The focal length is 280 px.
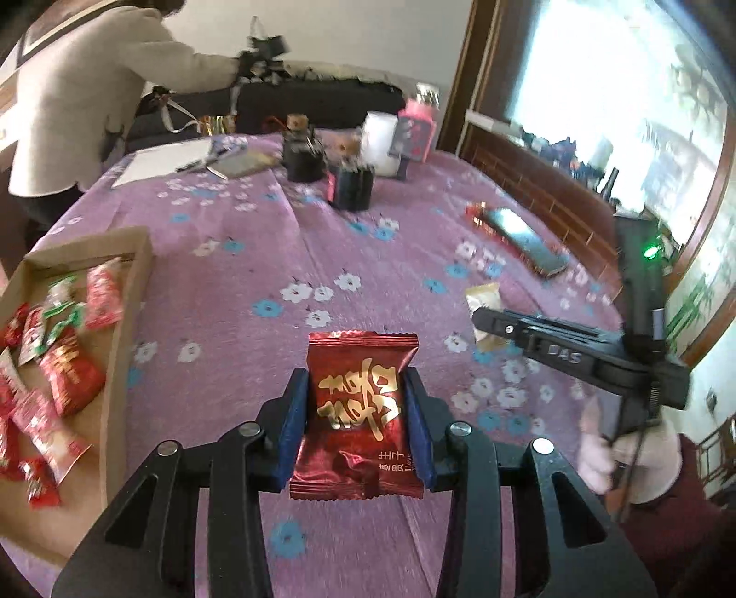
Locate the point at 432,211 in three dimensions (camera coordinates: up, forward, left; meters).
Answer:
(0.136, 0.397, -0.116)

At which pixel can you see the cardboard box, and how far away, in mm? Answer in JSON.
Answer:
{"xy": [134, 295], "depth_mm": 182}

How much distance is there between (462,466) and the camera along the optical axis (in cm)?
6.4

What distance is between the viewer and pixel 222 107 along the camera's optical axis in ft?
3.371

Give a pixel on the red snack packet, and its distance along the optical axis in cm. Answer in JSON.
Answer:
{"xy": [359, 414], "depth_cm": 10.3}

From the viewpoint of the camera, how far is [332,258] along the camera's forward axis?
28.7cm

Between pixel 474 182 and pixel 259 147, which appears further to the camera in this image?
pixel 474 182

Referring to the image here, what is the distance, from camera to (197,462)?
0.066 m

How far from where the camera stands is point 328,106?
4.026 ft

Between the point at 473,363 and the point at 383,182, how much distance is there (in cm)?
33.1

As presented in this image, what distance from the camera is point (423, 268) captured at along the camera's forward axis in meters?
0.303

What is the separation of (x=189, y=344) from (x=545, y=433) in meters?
0.296

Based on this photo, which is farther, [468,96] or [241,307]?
[468,96]

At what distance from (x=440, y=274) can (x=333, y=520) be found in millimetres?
255

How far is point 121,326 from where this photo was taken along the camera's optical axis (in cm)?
14.9

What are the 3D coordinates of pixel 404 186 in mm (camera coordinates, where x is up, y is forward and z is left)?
(192, 439, -82)

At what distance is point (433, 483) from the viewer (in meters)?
0.065

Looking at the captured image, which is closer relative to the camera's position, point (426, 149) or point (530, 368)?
point (530, 368)

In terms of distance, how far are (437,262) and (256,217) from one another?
8.66 inches
